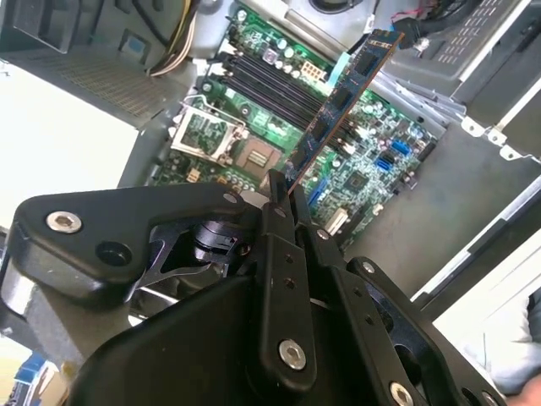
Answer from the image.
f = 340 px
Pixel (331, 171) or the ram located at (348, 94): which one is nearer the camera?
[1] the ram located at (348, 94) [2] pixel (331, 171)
1

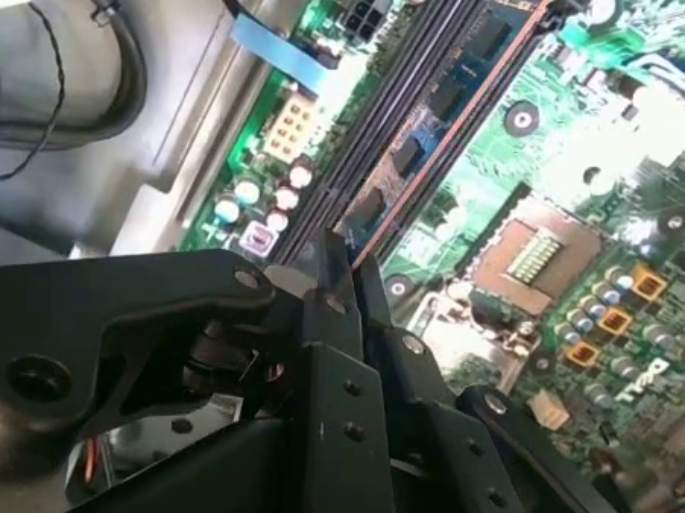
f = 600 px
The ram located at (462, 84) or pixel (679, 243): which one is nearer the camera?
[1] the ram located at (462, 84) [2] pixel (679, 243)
1

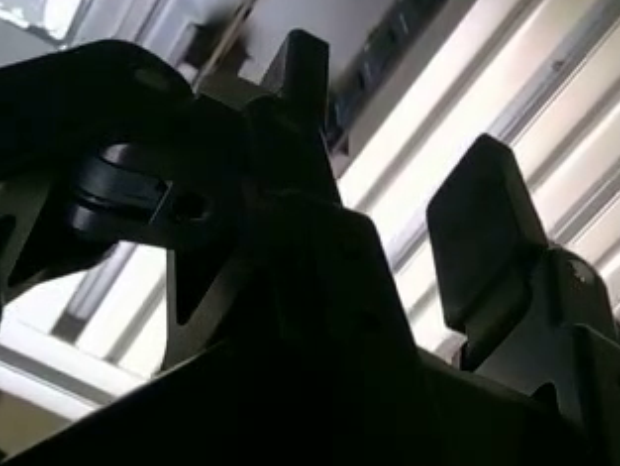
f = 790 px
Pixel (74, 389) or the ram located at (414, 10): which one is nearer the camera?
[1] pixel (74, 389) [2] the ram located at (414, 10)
2

